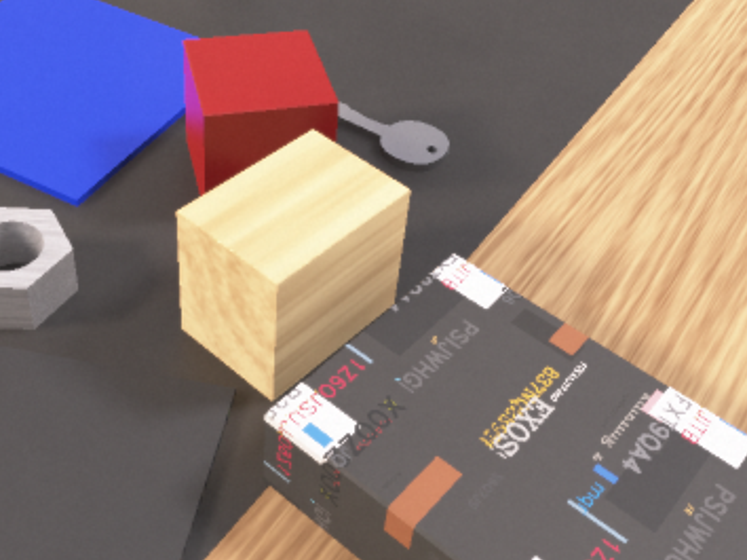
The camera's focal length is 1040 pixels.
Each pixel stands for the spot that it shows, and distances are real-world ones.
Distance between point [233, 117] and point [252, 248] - 2.5 inches
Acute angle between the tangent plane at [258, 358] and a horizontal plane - 90 degrees
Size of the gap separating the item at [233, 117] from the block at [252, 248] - 0.7 inches
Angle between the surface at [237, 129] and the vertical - 0 degrees
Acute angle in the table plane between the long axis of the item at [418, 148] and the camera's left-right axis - 32 degrees
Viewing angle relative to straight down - 45 degrees
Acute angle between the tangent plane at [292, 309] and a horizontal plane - 90 degrees
